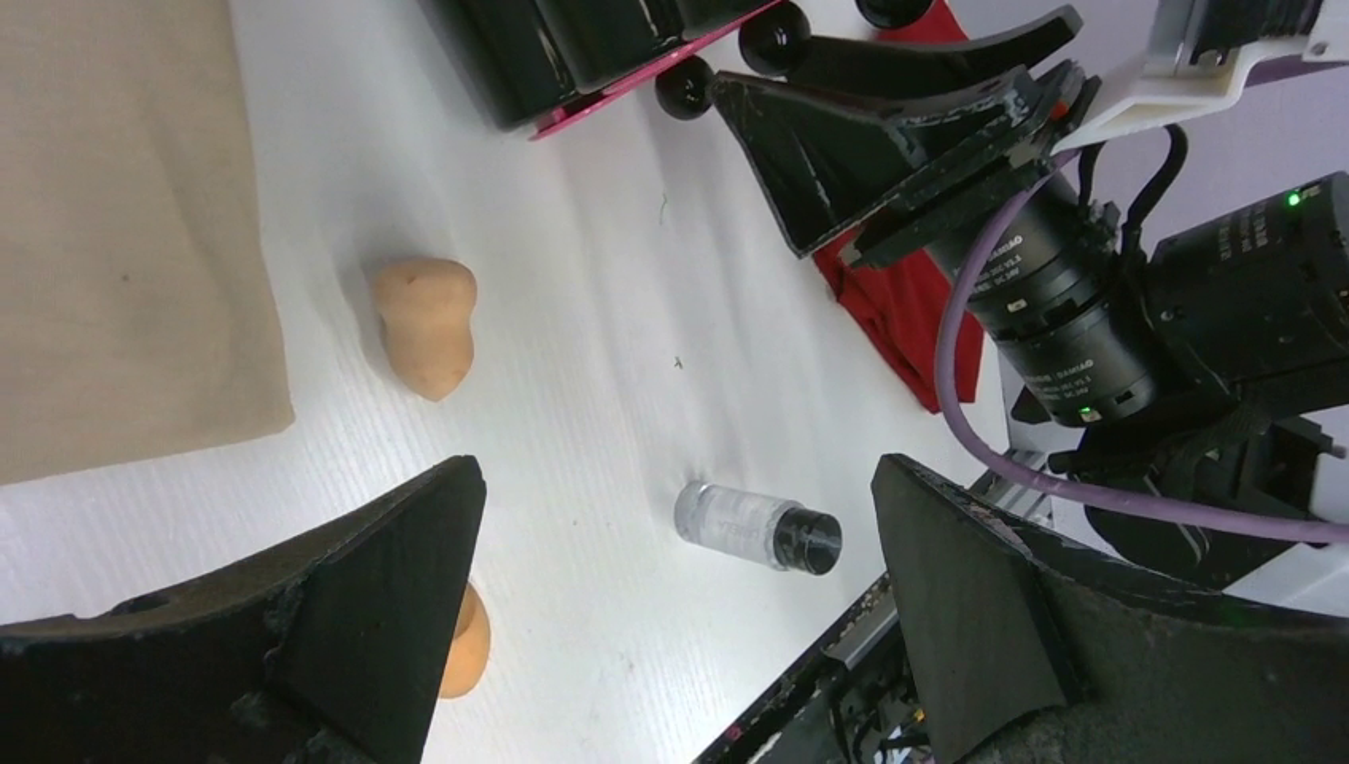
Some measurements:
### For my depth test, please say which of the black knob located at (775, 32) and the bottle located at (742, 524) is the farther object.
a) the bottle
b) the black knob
a

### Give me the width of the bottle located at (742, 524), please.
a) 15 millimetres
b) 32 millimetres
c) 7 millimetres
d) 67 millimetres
b

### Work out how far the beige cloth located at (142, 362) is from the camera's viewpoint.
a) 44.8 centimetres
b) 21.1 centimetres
b

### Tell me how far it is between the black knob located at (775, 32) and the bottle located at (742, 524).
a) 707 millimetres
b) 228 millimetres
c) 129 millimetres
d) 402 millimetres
b

